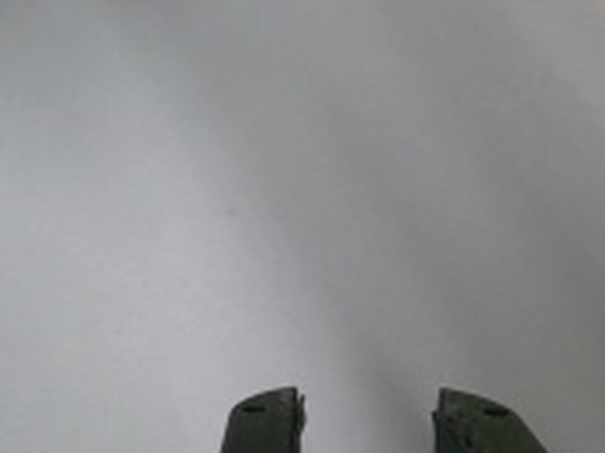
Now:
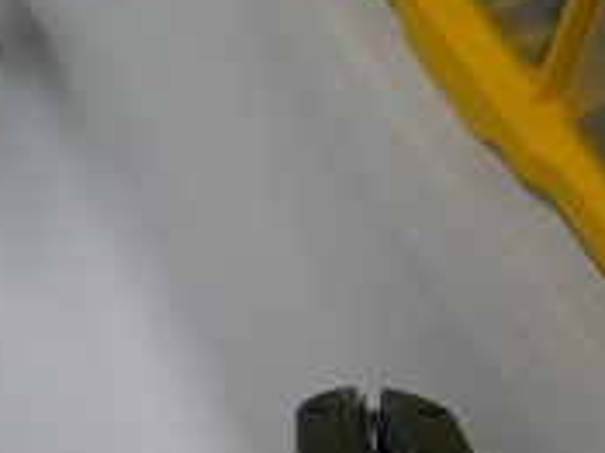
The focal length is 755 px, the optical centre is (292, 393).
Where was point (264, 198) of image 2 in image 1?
[361, 37]
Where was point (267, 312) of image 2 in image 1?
[375, 182]
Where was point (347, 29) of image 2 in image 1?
out of view
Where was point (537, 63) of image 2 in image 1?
out of view
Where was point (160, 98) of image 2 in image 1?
out of view
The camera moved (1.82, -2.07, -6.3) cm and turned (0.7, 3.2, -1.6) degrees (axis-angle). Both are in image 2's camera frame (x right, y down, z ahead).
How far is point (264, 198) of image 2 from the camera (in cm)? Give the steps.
Match in image 1: (361, 37)
Lens distortion: small
With the camera's turn undone = (361, 37) rotated by (-0.7, -3.2, 1.6) degrees = (328, 51)
Shift in y = 51 - 198 = -147 px
Pixels from centre = 51 - 393 = -342 px
Depth = (focal length * move down - pixels from centre * move ahead) / shift = (755 * (-2.07) - (-342) * (-6.3)) / (-147) = (-1562.85 - 2154.6) / (-147) = -3717.45 / (-147) = 25.3 cm
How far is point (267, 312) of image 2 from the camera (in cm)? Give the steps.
Match in image 1: (375, 182)
Lens distortion: small
With the camera's turn undone = (375, 182) rotated by (-0.7, -3.2, 1.6) degrees = (338, 195)
Shift in y = 195 - 312 = -117 px
Pixels from centre = 195 - 393 = -198 px
Depth = (focal length * move down - pixels from centre * move ahead) / shift = (755 * (-2.07) - (-198) * (-6.3)) / (-117) = (-1562.85 - 1247.4) / (-117) = -2810.25 / (-117) = 24.0 cm
